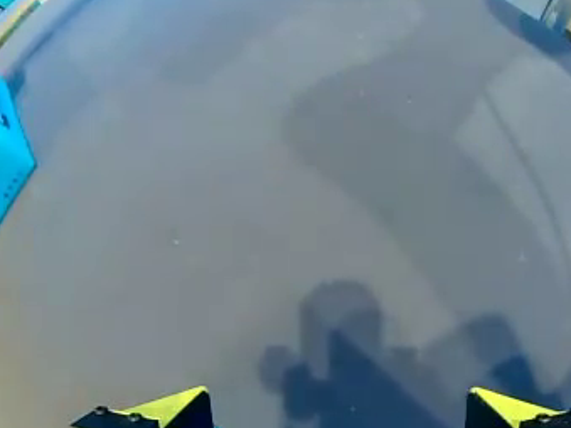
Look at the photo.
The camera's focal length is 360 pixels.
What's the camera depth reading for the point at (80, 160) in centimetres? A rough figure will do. 42cm
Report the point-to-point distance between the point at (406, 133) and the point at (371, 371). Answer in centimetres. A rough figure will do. 23cm
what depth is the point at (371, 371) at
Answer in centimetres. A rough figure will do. 27cm
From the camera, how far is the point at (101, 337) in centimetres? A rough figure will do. 33cm
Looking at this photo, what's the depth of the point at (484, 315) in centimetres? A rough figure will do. 26cm
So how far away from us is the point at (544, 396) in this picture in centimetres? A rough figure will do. 22cm
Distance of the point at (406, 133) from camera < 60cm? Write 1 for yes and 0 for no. 1
